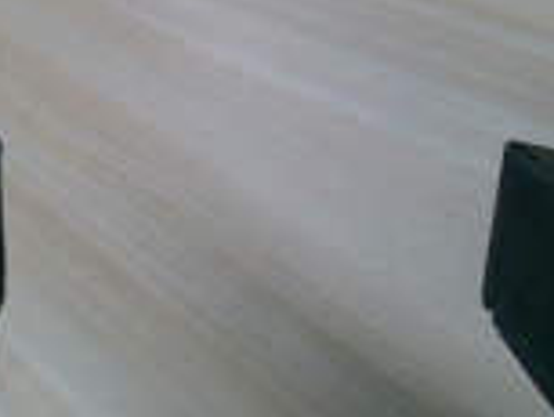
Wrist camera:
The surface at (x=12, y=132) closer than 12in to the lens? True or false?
True
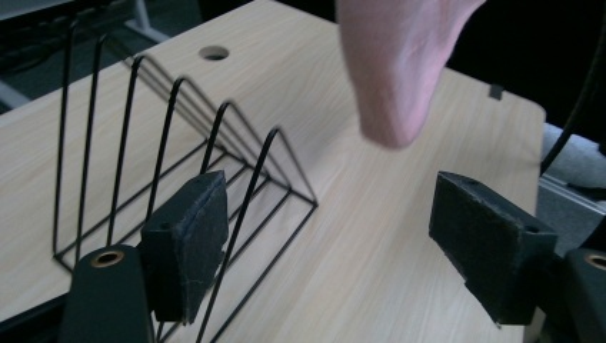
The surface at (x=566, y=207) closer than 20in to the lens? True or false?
False
